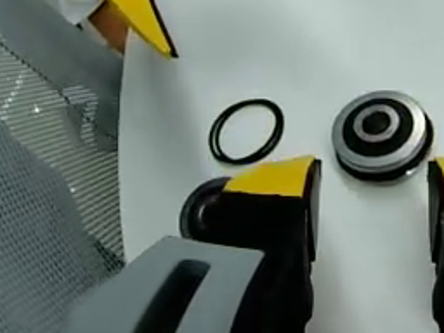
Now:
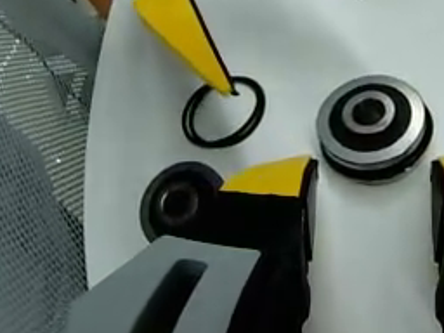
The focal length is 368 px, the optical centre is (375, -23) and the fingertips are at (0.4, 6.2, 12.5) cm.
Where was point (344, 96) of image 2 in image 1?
[354, 110]
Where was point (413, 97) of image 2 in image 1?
[415, 108]
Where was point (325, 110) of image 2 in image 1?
[338, 123]
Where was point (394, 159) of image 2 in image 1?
[399, 163]
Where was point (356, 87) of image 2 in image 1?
[365, 102]
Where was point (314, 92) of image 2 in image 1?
[328, 110]
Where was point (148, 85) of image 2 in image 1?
[173, 110]
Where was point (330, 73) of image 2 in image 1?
[339, 90]
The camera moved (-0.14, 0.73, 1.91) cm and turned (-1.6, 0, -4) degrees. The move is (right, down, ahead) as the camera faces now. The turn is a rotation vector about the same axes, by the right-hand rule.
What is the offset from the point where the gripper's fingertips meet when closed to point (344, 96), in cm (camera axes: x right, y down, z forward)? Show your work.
Same point in image 1: (354, 110)
Lens distortion: small
With the camera's turn undone = (354, 110) rotated by (1.6, 0, 4) degrees = (345, 97)
Disparity in x = 345 − 344 = 1 px, too small to triangulate
Depth ≈ 13.8 cm
Right of the camera = (x − centre x) × depth ÷ focal length = (344 − 375) × 13.8 ÷ 368 = -1.2 cm
Down from the camera = (y − centre y) × depth ÷ focal length = (96 − (-23)) × 13.8 ÷ 368 = 4.5 cm
Offset = (right, down, depth) − fingertips = (-1.2, 4.5, 13.8) − (0.4, 6.2, 12.5) = (-1.6, -1.7, 1.3) cm
If I closed now, would that point be between the fingertips? maybe
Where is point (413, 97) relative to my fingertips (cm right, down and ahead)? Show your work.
Same point in image 1: (415, 108)
Lens distortion: small
With the camera's turn undone = (415, 108) rotated by (1.6, 0, 4) degrees = (406, 99)
Disparity in x = 406 − 413 = -7 px, too small to triangulate
Depth ≈ 13.2 cm
Right of the camera ≈ 1.4 cm
Down from the camera ≈ 4.5 cm
Offset = (right, down, depth) − fingertips = (1.4, 4.5, 13.2) − (0.4, 6.2, 12.5) = (1.0, -1.7, 0.7) cm
If I closed now, would that point be between the fingertips? maybe
